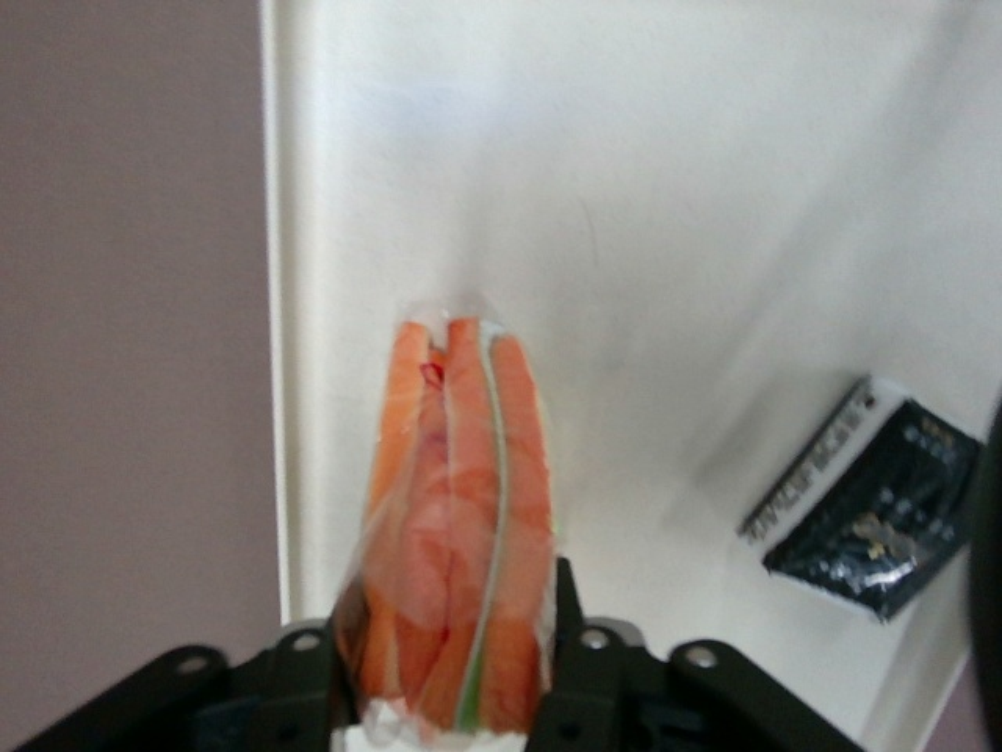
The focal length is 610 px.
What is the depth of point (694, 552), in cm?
22.8
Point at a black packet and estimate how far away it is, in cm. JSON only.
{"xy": [885, 525], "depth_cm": 19.1}
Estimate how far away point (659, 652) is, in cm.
24.6
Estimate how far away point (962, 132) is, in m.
0.177
